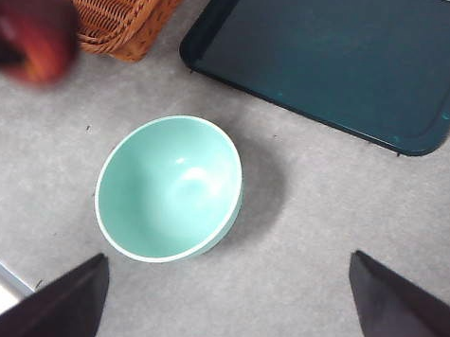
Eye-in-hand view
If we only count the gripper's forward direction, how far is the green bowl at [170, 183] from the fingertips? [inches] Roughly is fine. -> 10 inches.
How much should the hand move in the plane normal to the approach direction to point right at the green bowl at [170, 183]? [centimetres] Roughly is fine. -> Left: 5 centimetres and down: 8 centimetres.
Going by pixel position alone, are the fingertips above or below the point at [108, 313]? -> Above.
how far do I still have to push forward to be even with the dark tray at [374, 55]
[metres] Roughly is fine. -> 0.29 metres.
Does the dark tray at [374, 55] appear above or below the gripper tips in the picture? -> Above.
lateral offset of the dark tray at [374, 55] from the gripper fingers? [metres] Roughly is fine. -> Right: 0.13 metres.
